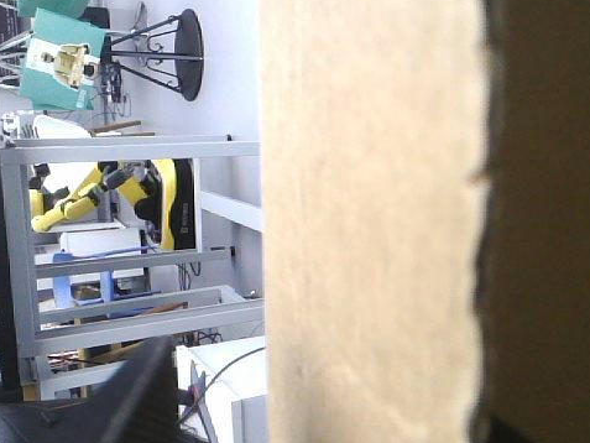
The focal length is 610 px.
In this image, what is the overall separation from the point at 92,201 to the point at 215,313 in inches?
54.08

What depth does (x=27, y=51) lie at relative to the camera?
9.114 ft

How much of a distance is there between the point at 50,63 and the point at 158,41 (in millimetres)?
863

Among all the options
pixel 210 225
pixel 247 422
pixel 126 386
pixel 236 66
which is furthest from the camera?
pixel 210 225

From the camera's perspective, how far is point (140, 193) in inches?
140.83

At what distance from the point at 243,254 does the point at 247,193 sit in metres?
0.427

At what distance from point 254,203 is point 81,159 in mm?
1107

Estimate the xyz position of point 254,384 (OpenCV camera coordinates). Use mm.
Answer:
(-105, 419, 1572)

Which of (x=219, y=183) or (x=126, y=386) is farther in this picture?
(x=219, y=183)

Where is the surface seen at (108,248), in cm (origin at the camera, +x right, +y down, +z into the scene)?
(-130.4, 18.6, 422.1)

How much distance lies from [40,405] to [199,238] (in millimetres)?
1850

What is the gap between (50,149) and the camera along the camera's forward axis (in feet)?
5.774

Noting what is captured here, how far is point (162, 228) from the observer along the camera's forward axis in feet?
11.350

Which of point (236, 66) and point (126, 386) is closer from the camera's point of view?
point (126, 386)

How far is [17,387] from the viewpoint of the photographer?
1787 mm

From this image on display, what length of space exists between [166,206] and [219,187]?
0.391 metres

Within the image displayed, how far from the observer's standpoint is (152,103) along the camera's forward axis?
383.0cm

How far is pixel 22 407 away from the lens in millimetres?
1560

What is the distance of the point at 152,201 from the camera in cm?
358.0

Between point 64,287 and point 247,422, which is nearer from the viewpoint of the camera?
point 247,422

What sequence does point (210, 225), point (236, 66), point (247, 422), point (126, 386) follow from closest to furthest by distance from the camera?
point (126, 386), point (247, 422), point (236, 66), point (210, 225)

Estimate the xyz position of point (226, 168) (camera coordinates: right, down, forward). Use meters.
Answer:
(-0.345, -0.267, 3.085)

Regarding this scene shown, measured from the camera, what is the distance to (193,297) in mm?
3239
